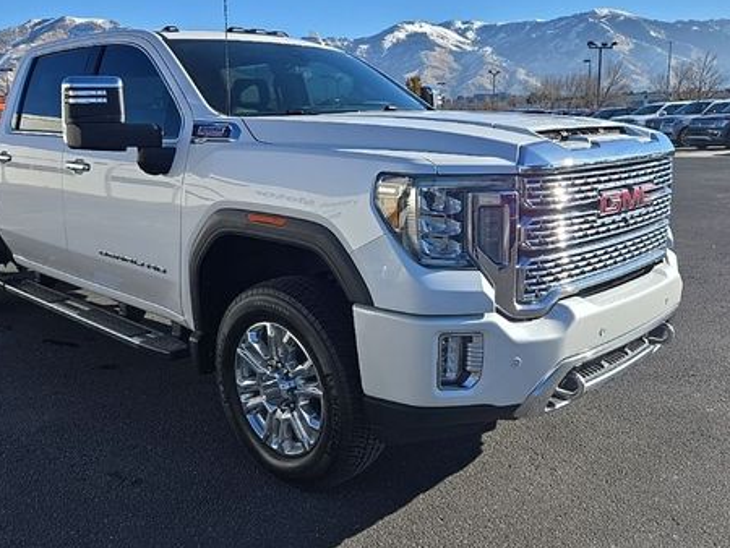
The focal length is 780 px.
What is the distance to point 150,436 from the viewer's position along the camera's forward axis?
3.91m

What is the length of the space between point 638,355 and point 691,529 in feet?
2.36

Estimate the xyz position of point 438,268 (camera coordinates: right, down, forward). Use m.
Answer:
(0.26, -0.02, 2.81)

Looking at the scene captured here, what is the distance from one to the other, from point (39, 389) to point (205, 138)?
1983 mm

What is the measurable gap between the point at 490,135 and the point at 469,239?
0.50 meters

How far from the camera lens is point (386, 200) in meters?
2.85

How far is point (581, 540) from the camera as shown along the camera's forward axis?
9.94 feet

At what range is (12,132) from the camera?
5184 mm

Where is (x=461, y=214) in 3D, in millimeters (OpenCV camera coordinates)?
(347, -215, 2822)

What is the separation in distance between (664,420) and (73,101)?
3.30 metres

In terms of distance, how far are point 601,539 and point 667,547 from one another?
0.23 metres

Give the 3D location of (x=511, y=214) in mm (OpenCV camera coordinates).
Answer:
(532, -217, 2850)

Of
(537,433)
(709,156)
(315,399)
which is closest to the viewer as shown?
(315,399)

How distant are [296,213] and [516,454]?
5.25ft

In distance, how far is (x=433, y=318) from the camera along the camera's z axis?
9.07 feet

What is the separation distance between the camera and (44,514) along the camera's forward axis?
315 cm

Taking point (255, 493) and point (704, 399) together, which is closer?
point (255, 493)

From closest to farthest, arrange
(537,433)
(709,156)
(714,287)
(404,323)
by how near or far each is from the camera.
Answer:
(404,323)
(537,433)
(714,287)
(709,156)

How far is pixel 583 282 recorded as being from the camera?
3.16 meters

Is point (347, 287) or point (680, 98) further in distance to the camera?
point (680, 98)

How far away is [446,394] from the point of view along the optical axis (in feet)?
9.32

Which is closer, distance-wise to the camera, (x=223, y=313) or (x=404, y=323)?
(x=404, y=323)

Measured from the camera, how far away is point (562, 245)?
3.03 metres
